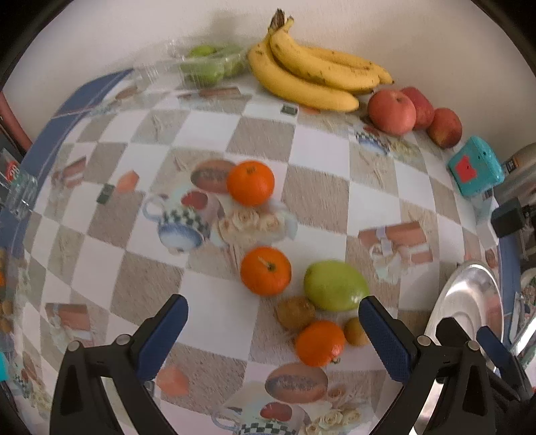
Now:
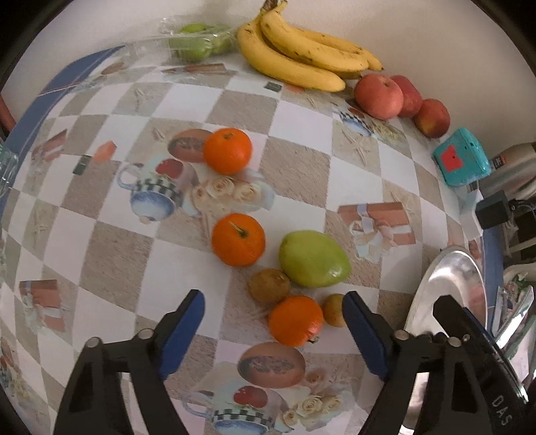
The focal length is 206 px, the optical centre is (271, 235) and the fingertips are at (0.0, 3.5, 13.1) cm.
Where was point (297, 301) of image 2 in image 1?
[321, 326]
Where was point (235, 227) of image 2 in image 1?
[263, 261]
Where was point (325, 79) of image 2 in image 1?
[339, 100]
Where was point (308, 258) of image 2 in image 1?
[330, 286]
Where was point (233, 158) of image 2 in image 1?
[257, 191]
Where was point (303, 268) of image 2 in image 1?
[326, 295]
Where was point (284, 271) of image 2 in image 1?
[309, 299]
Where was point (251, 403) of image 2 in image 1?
[277, 417]
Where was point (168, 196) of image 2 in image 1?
[195, 228]
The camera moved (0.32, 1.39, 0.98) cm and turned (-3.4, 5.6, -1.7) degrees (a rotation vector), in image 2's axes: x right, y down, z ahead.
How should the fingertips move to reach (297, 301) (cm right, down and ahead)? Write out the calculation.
Same point in image 1: (321, 326)
Lens distortion: too large to triangulate
Depth ~ 12.6 cm
Right of the camera ~ 1.6 cm
Down from the camera ~ 4.2 cm
Offset = (right, down, depth) - fingertips = (1.6, 4.2, 12.6) - (0.0, 3.5, 13.1) = (1.6, 0.7, -0.5) cm
Would the fingertips close on that exact spot? yes
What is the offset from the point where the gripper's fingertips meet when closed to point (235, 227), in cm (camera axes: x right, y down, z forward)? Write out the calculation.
Same point in image 1: (263, 261)
Lens distortion: small
With the camera's turn undone = (263, 261) rotated by (3.4, -5.6, 1.7) degrees = (242, 248)
Shift in y = 248 - 227 = 21 px
Pixels from centre = 248 - 235 = 13 px
Depth = (focal length * move down - pixels from centre * move ahead) / shift = (206 * 1.39 - 13 * 0.98) / 21 = (286.34 - 12.74) / 21 = 273.6 / 21 = 13.0 cm
Right of the camera = (x - centre x) * depth / focal length = (235 - 271) * 13.0 / 206 = -2.3 cm
Down from the camera = (y - centre y) * depth / focal length = (227 - 235) * 13.0 / 206 = -0.5 cm
Offset = (right, down, depth) - fingertips = (-2.3, -0.5, 13.0) - (0.0, 3.5, 13.1) = (-2.3, -4.0, -0.1) cm
Would the fingertips close on that exact spot? no
